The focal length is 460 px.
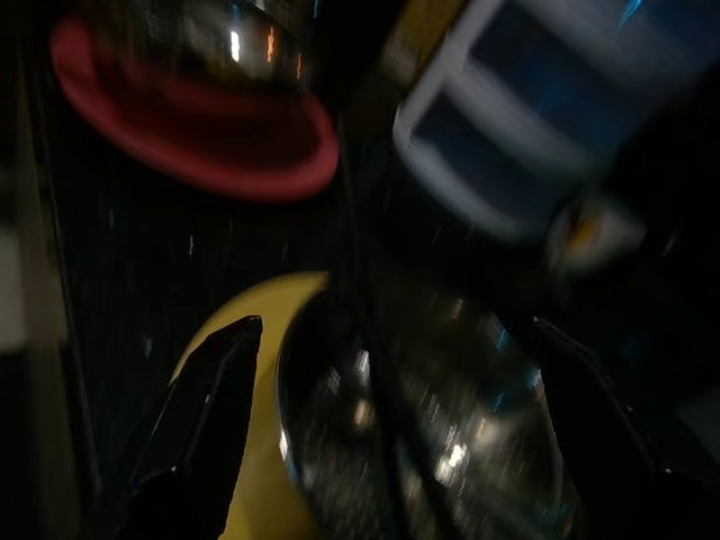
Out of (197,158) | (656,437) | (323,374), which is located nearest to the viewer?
(656,437)

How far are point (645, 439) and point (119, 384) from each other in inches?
8.06

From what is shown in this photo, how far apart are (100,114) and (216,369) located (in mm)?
262

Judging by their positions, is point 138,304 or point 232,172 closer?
point 138,304

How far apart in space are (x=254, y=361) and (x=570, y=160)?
423 millimetres

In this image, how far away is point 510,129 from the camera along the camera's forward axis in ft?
1.432

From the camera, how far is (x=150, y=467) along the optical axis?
0.062 m

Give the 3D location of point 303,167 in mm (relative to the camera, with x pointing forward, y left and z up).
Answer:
(366, 46, 73)

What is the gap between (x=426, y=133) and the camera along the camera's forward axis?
489mm

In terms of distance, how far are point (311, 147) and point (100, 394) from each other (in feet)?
0.848

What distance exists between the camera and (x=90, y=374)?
200 mm

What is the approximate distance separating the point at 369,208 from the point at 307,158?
2.87 inches

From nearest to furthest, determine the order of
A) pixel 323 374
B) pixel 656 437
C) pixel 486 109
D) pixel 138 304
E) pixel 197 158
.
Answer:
pixel 656 437, pixel 323 374, pixel 138 304, pixel 197 158, pixel 486 109

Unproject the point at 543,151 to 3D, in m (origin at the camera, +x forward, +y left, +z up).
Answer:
(0.429, -0.171, 0.100)

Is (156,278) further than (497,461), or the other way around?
(156,278)

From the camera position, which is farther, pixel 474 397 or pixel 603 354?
pixel 474 397

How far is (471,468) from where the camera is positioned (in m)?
0.190

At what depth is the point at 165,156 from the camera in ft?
0.937

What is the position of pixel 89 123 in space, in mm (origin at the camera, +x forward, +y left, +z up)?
(293, 174, 86)

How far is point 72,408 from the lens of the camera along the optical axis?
191 millimetres

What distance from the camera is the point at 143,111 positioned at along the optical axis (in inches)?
11.89

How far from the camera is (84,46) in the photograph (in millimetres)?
310

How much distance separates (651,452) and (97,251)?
0.838 ft
